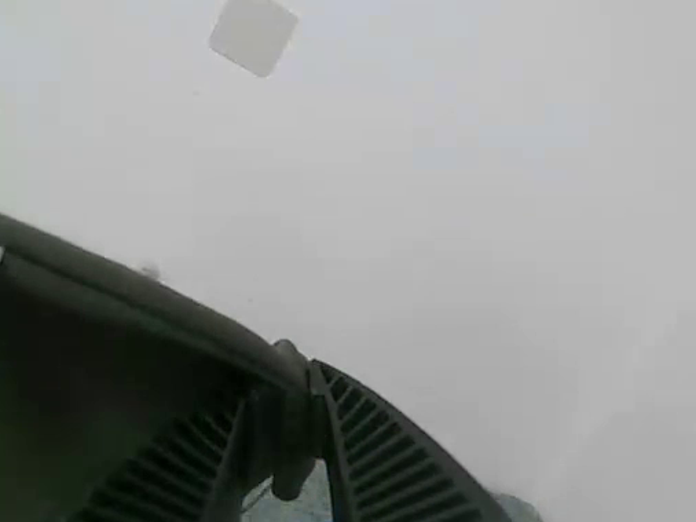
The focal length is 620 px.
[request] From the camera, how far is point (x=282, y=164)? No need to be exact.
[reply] Point (x=282, y=164) sits about 57 cm away.
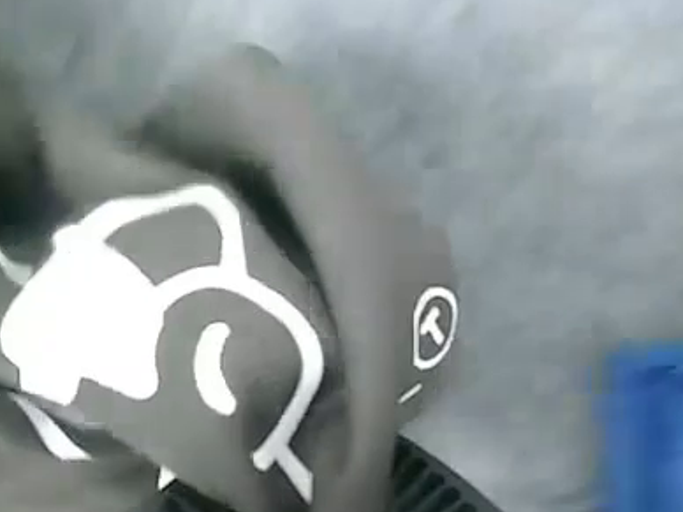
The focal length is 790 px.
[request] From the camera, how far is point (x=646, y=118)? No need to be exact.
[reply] Point (x=646, y=118) sits about 23 cm away.
